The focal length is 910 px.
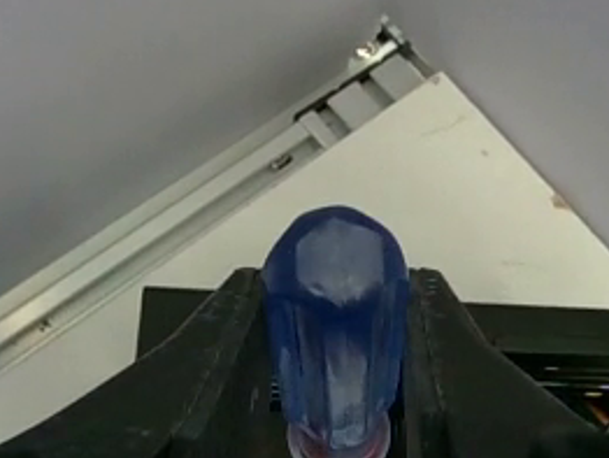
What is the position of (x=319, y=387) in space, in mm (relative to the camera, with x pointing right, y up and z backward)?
(3, -24, -141)

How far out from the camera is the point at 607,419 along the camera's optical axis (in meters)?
0.315

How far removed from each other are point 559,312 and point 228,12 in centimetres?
18.3

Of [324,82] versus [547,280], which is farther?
[324,82]

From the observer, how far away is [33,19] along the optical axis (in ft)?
0.959

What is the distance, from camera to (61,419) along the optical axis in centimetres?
9.0

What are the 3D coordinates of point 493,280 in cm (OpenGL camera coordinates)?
(8.9, -2.4, -42.3)

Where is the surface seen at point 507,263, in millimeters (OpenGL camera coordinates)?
(97, -16, -427)

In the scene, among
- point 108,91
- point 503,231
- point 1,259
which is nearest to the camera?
point 108,91

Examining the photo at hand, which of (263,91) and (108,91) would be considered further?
(263,91)

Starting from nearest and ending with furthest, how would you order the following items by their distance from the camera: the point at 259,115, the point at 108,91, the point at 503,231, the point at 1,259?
the point at 108,91 → the point at 1,259 → the point at 503,231 → the point at 259,115

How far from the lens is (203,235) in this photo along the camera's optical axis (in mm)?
425

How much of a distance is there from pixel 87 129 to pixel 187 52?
5.0cm

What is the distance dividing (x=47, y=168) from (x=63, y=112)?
0.106ft

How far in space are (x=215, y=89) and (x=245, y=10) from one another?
0.050 m

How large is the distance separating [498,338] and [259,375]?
6.27 inches

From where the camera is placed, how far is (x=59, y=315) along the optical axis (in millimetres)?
415

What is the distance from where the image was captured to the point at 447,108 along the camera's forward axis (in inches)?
17.96

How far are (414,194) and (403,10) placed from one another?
0.329 ft

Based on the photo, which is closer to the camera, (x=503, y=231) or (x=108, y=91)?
(x=108, y=91)

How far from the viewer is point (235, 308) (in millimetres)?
126

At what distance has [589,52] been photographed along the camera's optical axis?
37.3 cm

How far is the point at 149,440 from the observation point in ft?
0.268
